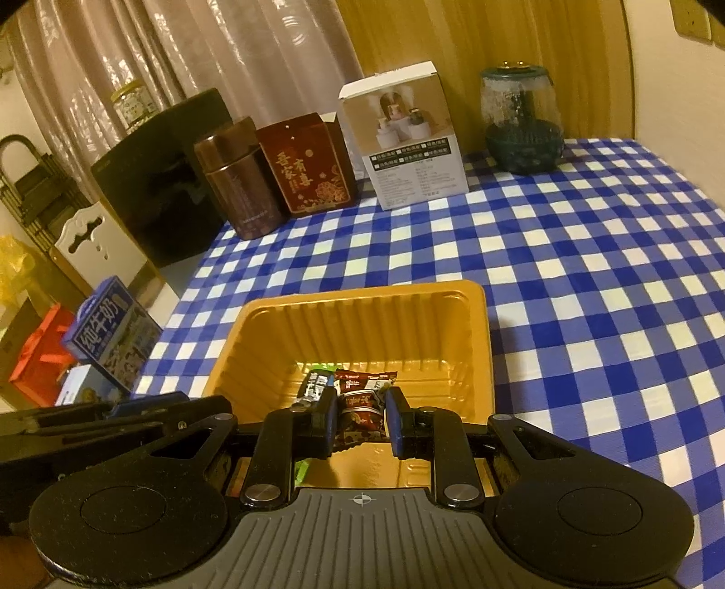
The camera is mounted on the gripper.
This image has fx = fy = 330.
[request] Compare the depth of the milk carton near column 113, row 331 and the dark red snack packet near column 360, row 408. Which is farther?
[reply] The milk carton.
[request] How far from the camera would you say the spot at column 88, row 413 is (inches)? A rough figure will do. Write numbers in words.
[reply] Six inches.
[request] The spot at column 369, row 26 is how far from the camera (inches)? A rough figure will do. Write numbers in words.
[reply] Fifteen inches.
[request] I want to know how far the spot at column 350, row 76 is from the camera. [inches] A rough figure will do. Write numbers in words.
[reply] Forty-four inches.
